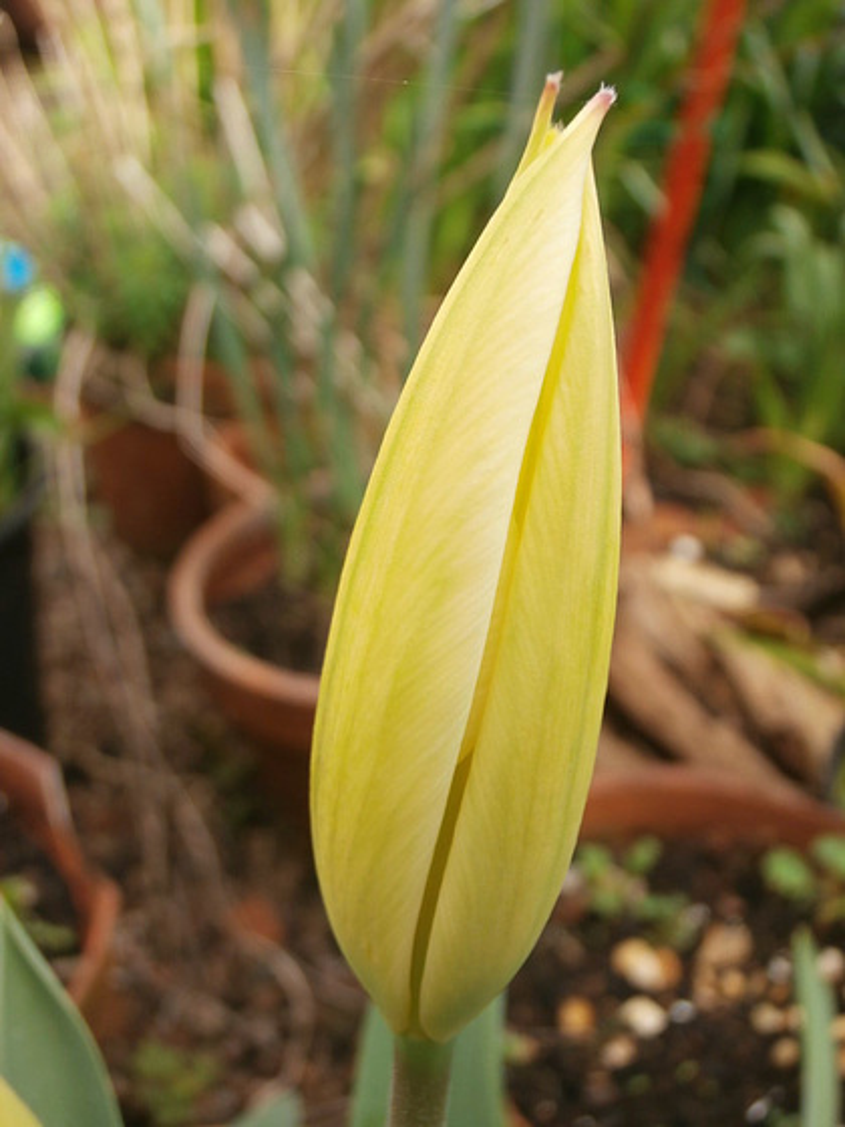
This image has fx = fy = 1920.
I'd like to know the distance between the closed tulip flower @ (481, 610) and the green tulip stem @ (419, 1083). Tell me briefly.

Roughly 4.3 cm in a straight line.

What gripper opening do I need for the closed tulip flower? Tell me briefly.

Around 2.1 cm across.

